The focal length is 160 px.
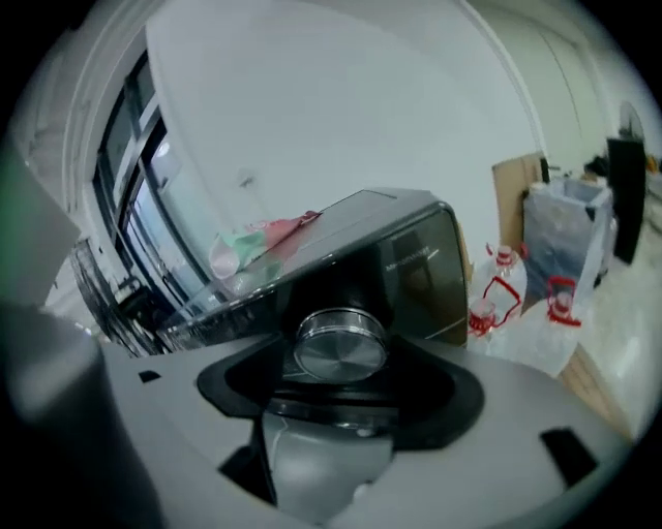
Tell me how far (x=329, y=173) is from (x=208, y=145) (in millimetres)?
791

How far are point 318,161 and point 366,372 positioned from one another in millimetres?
840

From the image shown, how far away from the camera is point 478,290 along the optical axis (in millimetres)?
527

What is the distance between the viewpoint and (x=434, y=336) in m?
0.114

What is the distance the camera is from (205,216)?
117.8cm

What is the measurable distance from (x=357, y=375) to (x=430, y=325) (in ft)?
0.215

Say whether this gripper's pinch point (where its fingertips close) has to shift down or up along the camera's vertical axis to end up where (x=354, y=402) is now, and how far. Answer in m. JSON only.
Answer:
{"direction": "down", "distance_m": 0.123}

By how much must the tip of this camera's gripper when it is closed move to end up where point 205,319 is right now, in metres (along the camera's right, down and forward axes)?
(-0.111, 0.001, 0.006)

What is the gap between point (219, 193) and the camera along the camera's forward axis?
799 millimetres

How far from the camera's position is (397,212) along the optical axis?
0.108 metres

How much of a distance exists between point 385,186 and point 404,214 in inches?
30.21

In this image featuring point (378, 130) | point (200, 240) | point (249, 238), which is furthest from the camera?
point (200, 240)

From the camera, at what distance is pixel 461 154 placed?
1.951 ft

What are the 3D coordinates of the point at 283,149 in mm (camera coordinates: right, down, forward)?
(-260, -573, 677)

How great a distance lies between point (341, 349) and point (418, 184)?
2.885 ft

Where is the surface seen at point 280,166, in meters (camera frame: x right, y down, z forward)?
(-0.281, -0.493, 0.719)

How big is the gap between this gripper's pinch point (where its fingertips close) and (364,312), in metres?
0.033

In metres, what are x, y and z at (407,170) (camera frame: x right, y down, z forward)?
(0.365, -0.455, 0.682)

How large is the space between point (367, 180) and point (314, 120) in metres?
0.402

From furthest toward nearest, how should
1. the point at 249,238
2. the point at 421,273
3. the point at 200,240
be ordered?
the point at 200,240 > the point at 249,238 > the point at 421,273

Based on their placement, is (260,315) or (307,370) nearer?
(307,370)

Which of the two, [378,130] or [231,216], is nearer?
[378,130]

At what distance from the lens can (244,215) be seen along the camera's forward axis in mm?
854

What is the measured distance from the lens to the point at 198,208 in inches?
45.27

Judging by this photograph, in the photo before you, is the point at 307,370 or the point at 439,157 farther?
the point at 439,157

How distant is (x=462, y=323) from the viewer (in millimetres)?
103

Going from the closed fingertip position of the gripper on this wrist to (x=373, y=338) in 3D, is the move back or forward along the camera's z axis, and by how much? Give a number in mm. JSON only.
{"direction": "back", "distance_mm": 24}
